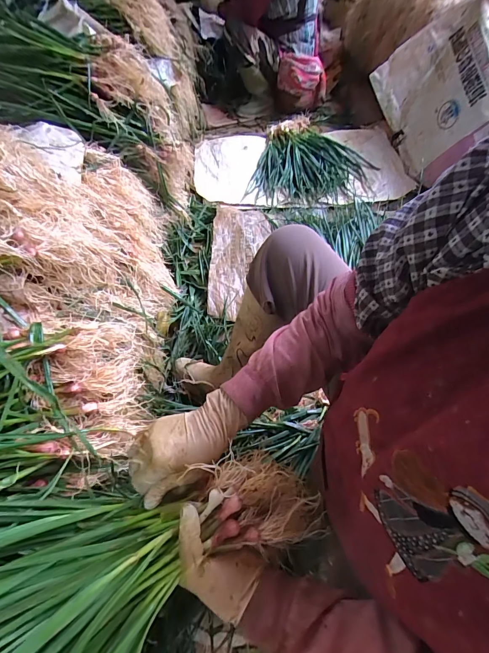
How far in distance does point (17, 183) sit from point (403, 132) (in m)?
1.419

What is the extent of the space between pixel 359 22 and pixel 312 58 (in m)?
0.676

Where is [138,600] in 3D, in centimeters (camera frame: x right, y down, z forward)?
(-9.9, 25.6, 30.9)

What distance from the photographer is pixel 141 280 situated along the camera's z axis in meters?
0.688

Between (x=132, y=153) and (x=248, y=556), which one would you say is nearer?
(x=248, y=556)

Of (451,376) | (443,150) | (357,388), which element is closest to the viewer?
(451,376)

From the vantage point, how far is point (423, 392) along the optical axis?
0.746 feet

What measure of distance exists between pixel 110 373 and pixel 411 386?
420 mm

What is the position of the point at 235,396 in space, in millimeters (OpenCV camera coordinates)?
(-10, 80, 375)

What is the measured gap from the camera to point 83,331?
472mm

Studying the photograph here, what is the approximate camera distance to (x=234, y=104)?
177.1 centimetres

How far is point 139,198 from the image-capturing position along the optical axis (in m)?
0.766

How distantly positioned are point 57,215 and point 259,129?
4.997 feet

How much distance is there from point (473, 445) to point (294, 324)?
0.266m

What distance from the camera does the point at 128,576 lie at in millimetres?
305

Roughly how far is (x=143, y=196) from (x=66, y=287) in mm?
335

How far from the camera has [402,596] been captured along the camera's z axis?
0.224m

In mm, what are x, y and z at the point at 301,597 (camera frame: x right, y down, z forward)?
(53, 249, 305)

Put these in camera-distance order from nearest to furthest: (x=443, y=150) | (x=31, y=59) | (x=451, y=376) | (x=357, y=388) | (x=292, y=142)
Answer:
(x=451, y=376), (x=357, y=388), (x=31, y=59), (x=443, y=150), (x=292, y=142)

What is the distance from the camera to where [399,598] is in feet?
0.745

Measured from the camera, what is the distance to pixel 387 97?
52.54 inches

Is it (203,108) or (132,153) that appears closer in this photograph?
(132,153)
